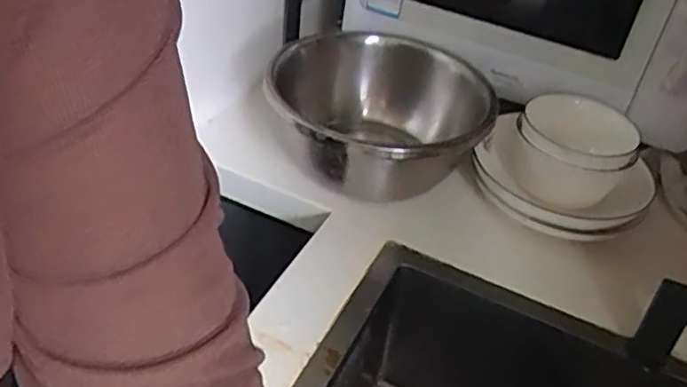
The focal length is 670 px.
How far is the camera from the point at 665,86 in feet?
2.552

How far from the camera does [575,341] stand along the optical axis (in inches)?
25.15

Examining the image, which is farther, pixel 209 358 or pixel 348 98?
pixel 348 98

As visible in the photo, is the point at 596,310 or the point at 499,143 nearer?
the point at 596,310

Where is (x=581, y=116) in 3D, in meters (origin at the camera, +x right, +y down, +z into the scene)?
(0.267, -0.086, 0.746)

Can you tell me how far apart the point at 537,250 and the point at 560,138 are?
0.426ft

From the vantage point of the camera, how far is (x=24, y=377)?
0.286 meters

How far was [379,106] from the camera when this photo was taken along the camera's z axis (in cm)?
80.2

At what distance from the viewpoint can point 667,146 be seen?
2.715ft

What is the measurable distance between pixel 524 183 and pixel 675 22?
0.806ft

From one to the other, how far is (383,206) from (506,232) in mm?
137

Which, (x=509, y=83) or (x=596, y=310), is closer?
(x=596, y=310)

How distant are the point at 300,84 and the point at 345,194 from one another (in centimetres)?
13.2

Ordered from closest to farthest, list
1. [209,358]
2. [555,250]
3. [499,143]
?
[209,358] → [555,250] → [499,143]

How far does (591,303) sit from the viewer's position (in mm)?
653

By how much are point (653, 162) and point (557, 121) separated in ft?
0.464

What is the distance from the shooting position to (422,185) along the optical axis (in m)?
0.693

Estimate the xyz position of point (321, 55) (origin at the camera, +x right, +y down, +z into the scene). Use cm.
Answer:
(-2.4, -15.1, 73.0)

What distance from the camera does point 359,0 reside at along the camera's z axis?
2.749 feet

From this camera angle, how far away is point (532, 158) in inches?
29.25

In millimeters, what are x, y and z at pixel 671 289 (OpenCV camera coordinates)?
(285, 84, 578)

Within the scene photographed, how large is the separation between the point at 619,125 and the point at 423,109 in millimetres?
216

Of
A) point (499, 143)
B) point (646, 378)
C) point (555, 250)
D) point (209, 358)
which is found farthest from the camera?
point (499, 143)
